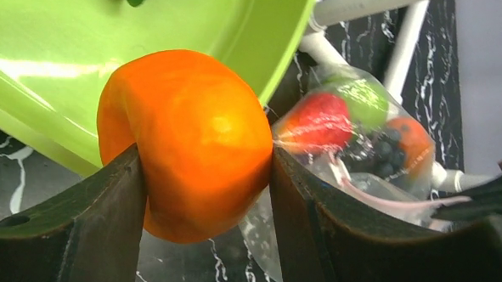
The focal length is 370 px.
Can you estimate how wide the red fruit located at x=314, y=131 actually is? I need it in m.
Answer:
0.067
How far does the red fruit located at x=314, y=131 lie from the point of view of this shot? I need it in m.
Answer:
0.328
